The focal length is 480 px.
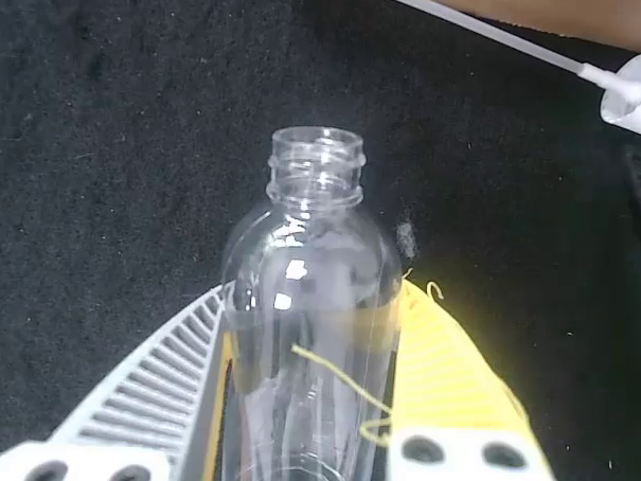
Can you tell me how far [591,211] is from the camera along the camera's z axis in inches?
6.91

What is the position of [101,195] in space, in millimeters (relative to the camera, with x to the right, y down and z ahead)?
(-79, -16, 171)

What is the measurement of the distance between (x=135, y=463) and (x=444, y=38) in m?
0.158

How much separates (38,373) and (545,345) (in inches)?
7.38

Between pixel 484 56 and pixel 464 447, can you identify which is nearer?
pixel 464 447

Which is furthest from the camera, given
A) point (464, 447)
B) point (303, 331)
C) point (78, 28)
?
point (78, 28)

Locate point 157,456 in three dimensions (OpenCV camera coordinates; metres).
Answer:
(-0.025, 0.033, 0.074)

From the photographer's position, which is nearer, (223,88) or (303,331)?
(303,331)

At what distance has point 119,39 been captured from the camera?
165 millimetres

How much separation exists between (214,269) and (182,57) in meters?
0.076

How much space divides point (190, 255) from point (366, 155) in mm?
73

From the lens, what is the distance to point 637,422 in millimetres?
185

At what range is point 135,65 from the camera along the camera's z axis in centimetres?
16.7

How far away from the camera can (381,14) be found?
166 mm

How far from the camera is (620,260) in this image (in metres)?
0.178

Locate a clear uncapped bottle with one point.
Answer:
(312,236)

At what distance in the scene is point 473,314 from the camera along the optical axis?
179mm

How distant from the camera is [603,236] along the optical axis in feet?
0.580
